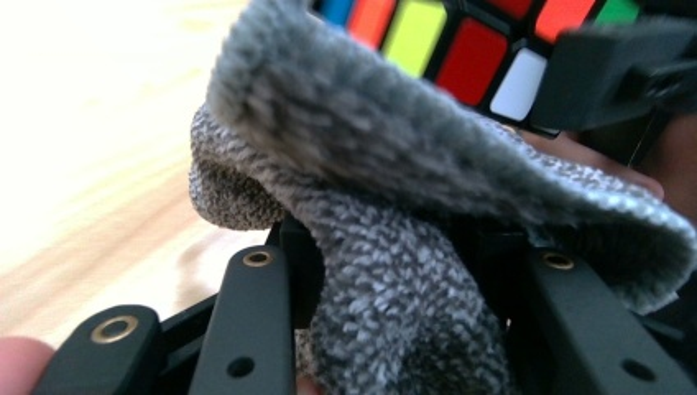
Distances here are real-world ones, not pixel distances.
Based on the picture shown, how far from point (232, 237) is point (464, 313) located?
0.471ft

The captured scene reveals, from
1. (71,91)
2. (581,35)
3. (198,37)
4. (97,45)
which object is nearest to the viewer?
(581,35)

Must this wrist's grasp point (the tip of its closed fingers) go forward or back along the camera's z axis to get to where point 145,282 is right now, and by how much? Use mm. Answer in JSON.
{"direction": "forward", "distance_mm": 43}

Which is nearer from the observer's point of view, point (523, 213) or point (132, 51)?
point (523, 213)

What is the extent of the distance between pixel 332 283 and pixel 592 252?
0.063 metres

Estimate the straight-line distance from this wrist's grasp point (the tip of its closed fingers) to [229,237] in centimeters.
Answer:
10.5

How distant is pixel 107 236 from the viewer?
0.164 meters

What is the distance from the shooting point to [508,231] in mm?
76

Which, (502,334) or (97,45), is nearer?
(502,334)

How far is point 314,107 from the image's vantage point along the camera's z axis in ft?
0.237

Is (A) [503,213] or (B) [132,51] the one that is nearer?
(A) [503,213]

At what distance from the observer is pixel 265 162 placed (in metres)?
0.078

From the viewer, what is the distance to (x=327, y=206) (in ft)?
0.232

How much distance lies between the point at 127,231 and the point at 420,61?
0.157m

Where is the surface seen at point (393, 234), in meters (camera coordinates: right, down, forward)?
(0.009, 0.007, 0.070)

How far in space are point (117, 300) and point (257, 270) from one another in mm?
109

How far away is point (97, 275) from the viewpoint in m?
0.150

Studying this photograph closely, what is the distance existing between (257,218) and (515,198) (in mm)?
77

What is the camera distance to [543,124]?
0.283 ft

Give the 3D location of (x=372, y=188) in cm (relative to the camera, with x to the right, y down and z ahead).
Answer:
(0.5, -0.2, 7.0)

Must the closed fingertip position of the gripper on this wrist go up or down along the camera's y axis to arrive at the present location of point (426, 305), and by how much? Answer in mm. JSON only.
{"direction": "down", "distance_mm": 19}

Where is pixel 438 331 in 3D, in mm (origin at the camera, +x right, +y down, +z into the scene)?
(18, 26, 70)

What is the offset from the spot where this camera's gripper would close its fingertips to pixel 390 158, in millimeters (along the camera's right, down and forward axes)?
(-1, -10, -37)

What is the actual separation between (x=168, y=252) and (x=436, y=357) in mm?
141

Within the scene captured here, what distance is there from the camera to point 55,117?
20.2 cm

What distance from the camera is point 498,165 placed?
0.063 metres

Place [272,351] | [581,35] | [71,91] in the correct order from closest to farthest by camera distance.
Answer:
[272,351]
[581,35]
[71,91]
